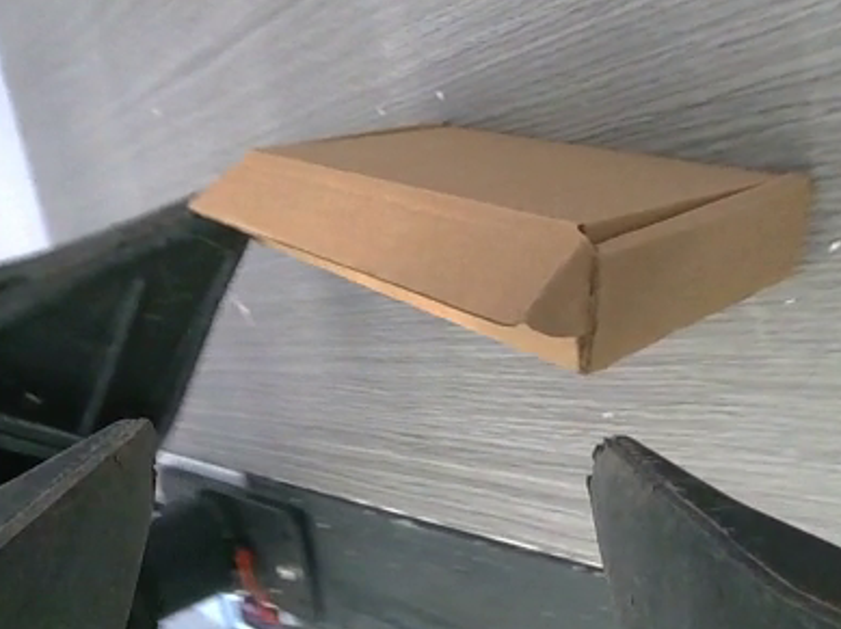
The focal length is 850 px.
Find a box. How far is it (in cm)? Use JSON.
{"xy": [571, 253], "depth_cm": 15.4}
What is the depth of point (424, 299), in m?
0.17
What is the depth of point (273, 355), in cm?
44.2
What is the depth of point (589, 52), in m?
0.24
